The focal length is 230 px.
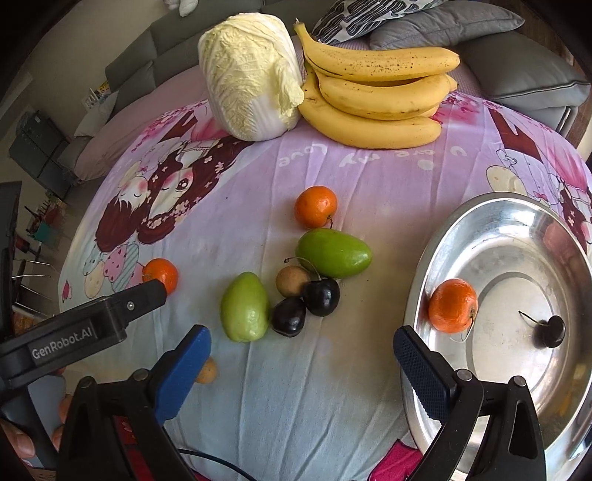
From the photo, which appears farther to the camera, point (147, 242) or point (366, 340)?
point (147, 242)

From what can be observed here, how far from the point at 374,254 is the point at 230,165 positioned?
20.1 cm

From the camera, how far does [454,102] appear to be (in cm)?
22.2

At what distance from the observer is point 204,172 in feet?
0.873

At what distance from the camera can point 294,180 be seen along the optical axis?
0.217 meters

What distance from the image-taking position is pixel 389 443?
0.110 metres

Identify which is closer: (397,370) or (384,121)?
(397,370)

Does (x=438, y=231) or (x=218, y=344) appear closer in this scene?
(x=438, y=231)

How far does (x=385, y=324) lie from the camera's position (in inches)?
5.84

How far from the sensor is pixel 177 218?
0.244m

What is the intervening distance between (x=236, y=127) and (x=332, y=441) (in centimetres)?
31.9

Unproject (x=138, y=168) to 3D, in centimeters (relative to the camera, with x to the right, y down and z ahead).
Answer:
(-29.9, -17.1, 31.7)

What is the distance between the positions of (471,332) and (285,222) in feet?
0.596

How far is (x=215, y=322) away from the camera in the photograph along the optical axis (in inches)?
7.12

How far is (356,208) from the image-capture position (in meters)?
0.189

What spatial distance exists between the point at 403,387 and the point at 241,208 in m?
0.208

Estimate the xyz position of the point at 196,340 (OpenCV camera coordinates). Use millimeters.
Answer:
(-47, 36, 90)

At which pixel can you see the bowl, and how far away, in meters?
(463, 229), 0.137 meters
